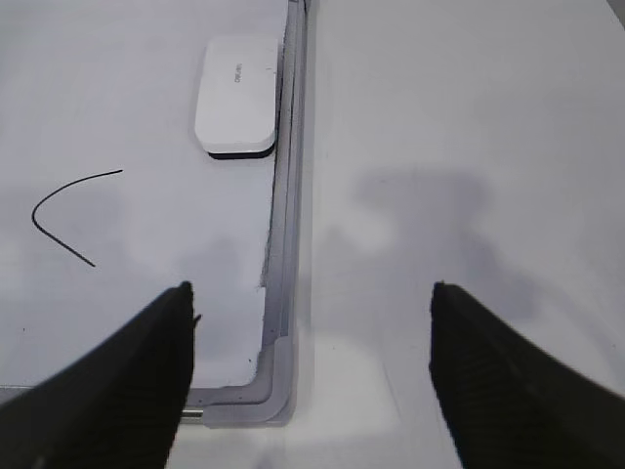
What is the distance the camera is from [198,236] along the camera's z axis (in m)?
0.34

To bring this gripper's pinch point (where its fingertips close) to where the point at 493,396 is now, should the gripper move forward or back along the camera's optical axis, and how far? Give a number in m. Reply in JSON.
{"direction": "back", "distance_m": 0.037}

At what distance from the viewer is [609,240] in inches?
13.29

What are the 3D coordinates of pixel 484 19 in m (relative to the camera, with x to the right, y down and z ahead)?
(0.170, -0.198, 0.484)

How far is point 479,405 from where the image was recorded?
0.298ft

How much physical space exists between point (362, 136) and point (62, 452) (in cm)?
36.1

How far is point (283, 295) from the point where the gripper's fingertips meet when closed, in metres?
0.19

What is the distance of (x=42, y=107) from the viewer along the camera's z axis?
418mm

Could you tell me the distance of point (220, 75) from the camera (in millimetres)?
401

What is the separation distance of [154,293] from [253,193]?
0.10 metres

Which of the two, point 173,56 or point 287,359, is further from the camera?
point 173,56

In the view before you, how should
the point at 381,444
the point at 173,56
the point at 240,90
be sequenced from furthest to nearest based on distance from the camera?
the point at 173,56
the point at 240,90
the point at 381,444

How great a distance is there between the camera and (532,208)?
355mm

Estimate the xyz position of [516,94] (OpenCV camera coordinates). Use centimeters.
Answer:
(17.6, -10.7, 42.3)

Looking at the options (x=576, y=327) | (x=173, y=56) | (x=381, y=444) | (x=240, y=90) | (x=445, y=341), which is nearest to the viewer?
(x=445, y=341)

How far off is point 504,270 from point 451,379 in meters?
0.24

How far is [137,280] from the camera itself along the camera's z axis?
32.1 cm

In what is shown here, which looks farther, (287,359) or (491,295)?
(491,295)

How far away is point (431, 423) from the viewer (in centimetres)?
27.5

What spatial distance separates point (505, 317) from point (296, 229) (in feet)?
0.50

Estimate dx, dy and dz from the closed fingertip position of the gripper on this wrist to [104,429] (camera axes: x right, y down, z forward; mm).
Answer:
(-31, 7, -48)

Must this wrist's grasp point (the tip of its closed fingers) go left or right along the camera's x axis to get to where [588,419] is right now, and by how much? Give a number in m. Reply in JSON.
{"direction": "right", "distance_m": 0.038}

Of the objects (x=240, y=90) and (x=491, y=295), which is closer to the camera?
(x=491, y=295)

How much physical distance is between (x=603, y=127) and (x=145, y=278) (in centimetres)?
37.6

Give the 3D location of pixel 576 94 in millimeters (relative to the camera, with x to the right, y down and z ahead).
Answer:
(227, -106, 420)

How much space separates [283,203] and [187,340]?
0.24 m

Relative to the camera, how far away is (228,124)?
1.216 feet
